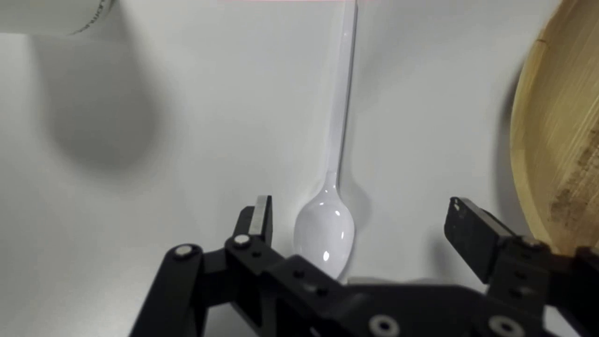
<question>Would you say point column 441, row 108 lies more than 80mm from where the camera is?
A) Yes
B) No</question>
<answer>A)</answer>
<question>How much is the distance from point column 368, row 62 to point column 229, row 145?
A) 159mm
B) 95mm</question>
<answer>B)</answer>
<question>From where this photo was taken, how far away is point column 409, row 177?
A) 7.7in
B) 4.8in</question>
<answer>A)</answer>
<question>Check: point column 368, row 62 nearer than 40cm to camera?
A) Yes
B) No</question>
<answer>A)</answer>
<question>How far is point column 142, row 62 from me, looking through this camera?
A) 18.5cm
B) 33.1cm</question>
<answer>A)</answer>
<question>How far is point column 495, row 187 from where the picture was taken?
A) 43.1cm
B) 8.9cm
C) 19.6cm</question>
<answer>C)</answer>
